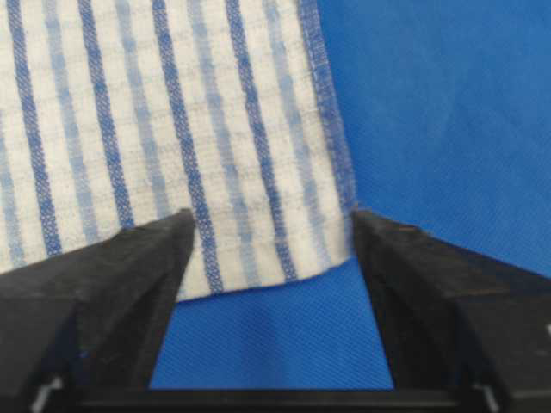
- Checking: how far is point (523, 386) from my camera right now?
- Estimated at 8.5 cm.
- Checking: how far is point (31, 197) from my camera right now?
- Estimated at 21.2 cm.
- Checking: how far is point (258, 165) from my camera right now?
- Estimated at 21.5 cm.
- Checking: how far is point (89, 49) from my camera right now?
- Estimated at 21.8 cm.
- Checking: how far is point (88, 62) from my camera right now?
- Estimated at 21.9 cm.
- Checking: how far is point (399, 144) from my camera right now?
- Estimated at 22.4 cm.
